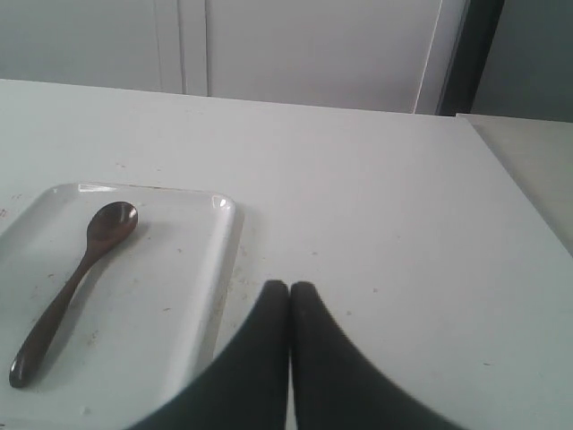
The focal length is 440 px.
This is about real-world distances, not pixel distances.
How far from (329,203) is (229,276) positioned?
160 mm

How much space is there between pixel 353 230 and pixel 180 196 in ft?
0.630

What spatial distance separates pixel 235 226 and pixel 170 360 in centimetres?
16.5

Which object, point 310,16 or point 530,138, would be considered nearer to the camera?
point 530,138

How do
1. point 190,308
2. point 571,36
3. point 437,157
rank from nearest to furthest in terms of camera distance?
point 190,308 → point 437,157 → point 571,36

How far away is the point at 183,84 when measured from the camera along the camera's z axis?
915mm

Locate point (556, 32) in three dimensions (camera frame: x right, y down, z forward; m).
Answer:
(0.478, -0.288, 0.786)

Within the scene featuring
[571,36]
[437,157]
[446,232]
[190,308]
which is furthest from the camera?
[571,36]

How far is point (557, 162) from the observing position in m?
0.628

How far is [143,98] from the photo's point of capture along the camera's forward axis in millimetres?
734

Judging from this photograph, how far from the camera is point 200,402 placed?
0.219 ft

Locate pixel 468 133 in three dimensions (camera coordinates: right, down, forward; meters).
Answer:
(0.286, -0.098, 0.694)

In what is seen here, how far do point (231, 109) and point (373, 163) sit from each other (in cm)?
26.4

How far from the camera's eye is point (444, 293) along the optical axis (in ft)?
1.263

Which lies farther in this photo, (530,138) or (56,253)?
(530,138)

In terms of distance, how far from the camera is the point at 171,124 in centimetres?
65.8

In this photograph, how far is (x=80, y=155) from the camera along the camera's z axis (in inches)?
21.91

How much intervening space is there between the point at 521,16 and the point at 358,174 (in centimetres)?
48.6

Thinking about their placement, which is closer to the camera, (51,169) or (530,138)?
(51,169)

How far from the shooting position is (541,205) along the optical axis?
524 mm

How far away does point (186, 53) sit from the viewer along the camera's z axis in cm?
88.1

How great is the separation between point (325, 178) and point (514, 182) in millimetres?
242

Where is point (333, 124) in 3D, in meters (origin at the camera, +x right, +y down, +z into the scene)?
(0.075, -0.113, 0.695)
